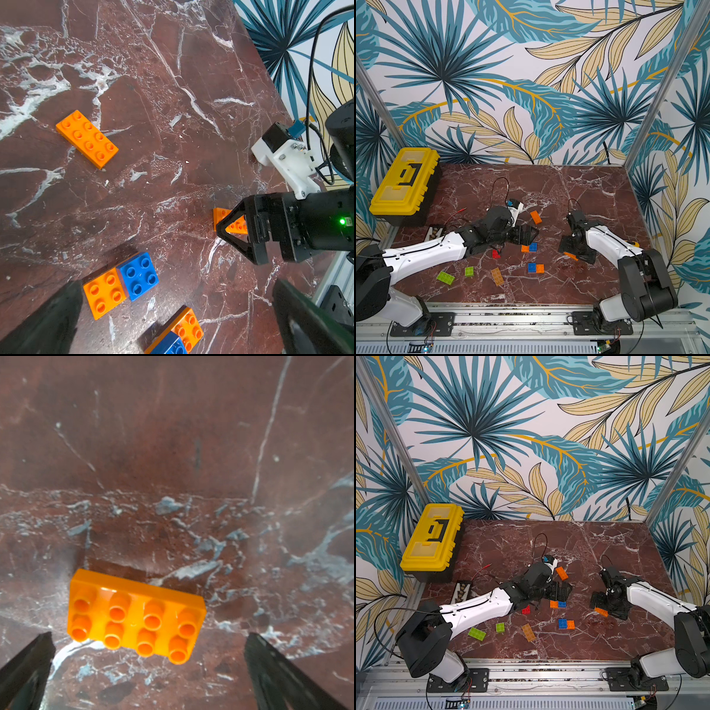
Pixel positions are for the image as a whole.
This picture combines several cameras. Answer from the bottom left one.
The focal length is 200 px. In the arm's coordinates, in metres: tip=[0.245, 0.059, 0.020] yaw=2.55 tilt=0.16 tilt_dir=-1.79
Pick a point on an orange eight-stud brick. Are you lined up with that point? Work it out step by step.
Orange eight-stud brick: at (135, 613)
Where the gripper would land: (149, 643)
Error right in the picture: about -0.006 m
Error up in the picture: about 0.015 m
Picture right, in the arm's axes = (cos(yaw), sin(yaw)) = (cos(2.55), sin(2.55)) = (-0.830, 0.558)
Picture up, in the arm's axes = (-sin(yaw), cos(yaw)) = (-0.558, -0.830)
Move = error right * picture right + error up * picture up = -0.006 * (-0.830, 0.558) + 0.015 * (-0.558, -0.830) = (-0.003, -0.016) m
Target = tip + move = (0.245, 0.059) + (-0.003, -0.016) = (0.242, 0.043) m
Distance to move = sqrt((-0.003)^2 + (-0.016)^2) = 0.016 m
Lined up (within 0.02 m)? 0.016 < 0.02, so yes
